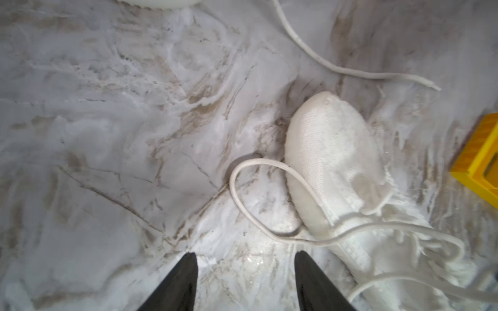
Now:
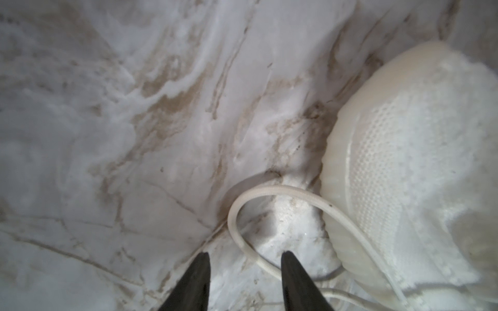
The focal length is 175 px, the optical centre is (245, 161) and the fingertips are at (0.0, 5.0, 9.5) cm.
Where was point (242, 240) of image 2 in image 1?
[237, 198]
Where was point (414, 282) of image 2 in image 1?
[337, 215]
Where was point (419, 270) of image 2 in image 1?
[339, 206]
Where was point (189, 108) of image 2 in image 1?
[213, 112]
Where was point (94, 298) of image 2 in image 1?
[123, 241]
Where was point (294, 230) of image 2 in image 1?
[270, 194]
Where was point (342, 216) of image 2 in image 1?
[295, 172]
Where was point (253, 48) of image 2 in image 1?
[249, 87]
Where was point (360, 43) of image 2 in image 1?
[300, 91]
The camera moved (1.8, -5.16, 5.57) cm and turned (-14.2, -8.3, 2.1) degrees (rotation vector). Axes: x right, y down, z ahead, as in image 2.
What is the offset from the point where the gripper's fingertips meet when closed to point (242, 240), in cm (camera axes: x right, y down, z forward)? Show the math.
In image 1: (237, 198)
Lens distortion: small
With the camera's turn undone = (237, 198) rotated by (14.2, 8.3, -2.1) degrees = (263, 154)
Shift in y = 154 - 240 = -86 px
Pixels from centre = 154 - 161 = -7 px
Depth = (focal length * move down - pixels from centre * move ahead) / shift = (175 * (-5.16) - (-7) * 5.57) / (-86) = (-903 - (-38.99)) / (-86) = -864.01 / (-86) = 10.0 cm
Right of the camera ~ -0.2 cm
Down from the camera ~ 4.2 cm
Offset = (right, down, depth) - fingertips = (-0.2, 4.2, 10.0) - (0.0, 5.0, 9.5) = (-0.2, -0.8, 0.5) cm
Between the fingers? maybe
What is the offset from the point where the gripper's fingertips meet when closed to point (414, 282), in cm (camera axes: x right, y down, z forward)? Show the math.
In image 1: (337, 215)
Lens distortion: small
With the camera's turn undone = (337, 215) rotated by (14.2, 8.3, -2.1) degrees = (369, 169)
Shift in y = 169 - 282 = -113 px
Pixels from centre = 169 - 161 = 8 px
Depth = (focal length * move down - pixels from centre * move ahead) / shift = (175 * (-5.16) - 8 * 5.57) / (-113) = (-903 - 44.56) / (-113) = -947.56 / (-113) = 8.4 cm
Right of the camera ~ 8.1 cm
Down from the camera ~ 5.4 cm
Offset = (right, down, depth) - fingertips = (8.1, 5.4, 8.4) - (0.0, 5.0, 9.5) = (8.1, 0.4, -1.1) cm
Between the fingers? no
